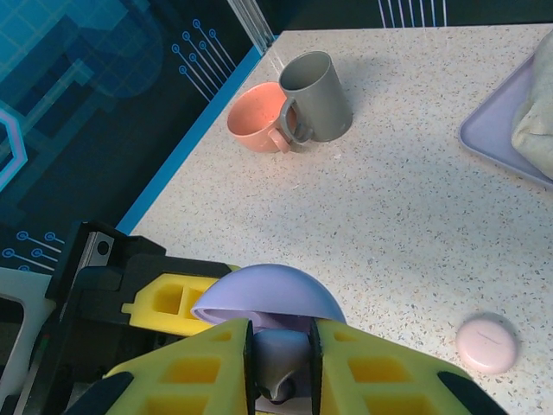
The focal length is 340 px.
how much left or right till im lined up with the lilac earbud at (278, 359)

0.1 cm to the left

